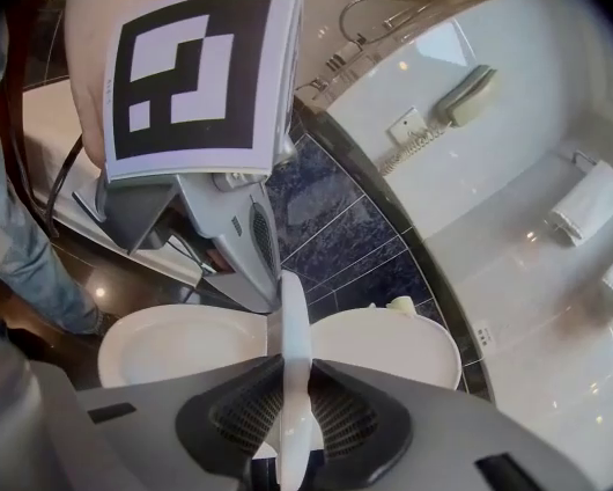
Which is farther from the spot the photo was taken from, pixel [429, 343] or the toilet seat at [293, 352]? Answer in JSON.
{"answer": "pixel [429, 343]"}
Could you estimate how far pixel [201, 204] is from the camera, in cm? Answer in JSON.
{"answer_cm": 7}
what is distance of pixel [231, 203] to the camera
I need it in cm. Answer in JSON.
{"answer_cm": 9}
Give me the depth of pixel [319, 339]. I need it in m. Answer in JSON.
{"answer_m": 0.46}
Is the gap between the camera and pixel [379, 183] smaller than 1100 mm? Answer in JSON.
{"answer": true}
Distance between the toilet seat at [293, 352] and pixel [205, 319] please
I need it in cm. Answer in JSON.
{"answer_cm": 41}
